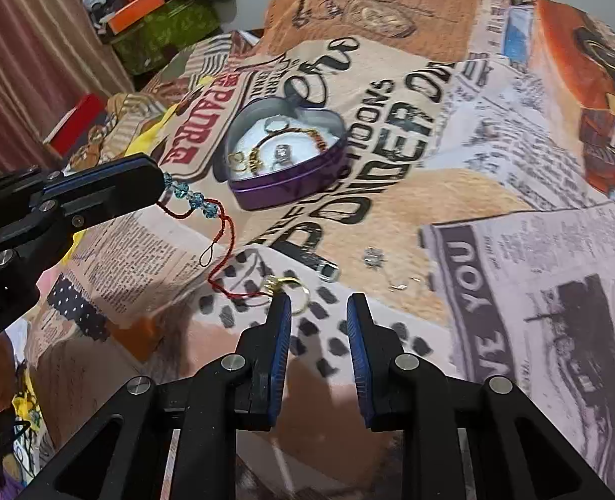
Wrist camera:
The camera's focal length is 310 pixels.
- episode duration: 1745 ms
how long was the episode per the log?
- The episode lasted 1745 ms.
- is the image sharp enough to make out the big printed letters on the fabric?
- Yes, the large lettering is readable, though the image is a bit soft overall.
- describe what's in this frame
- Black gripper jaws over a newspaper-print fabric with small jewelry pieces scattered on it, a beaded red cord by the left jaw, and an open purple container holding more jewelry.
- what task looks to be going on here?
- sorting or picking up small jewelry
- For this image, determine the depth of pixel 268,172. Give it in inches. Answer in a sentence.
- It's 8.8 in away.
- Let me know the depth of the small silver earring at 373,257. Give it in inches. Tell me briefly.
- Close to 6.4 in.
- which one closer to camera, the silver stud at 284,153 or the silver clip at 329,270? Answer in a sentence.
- The nearer one is the silver clip.
